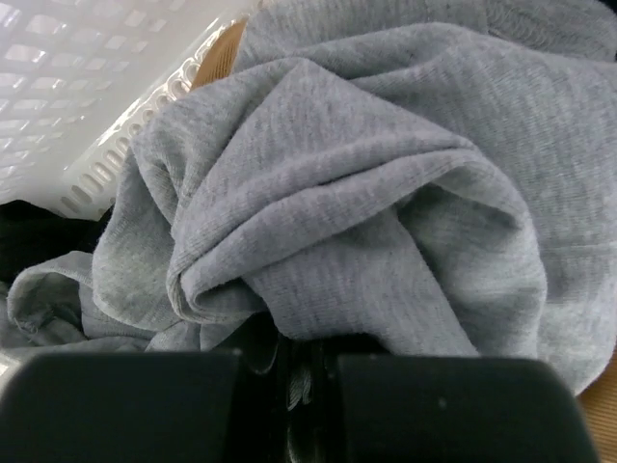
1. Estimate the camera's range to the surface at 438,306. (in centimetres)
Somewhere near 8 centimetres.
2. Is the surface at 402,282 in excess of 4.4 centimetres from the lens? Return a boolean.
true
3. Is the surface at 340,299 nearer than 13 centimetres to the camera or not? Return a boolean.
true
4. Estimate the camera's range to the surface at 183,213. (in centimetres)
About 10 centimetres.
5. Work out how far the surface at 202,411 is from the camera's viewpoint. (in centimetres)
That's 3 centimetres.
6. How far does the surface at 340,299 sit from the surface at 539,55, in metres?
Just about 0.08 metres.
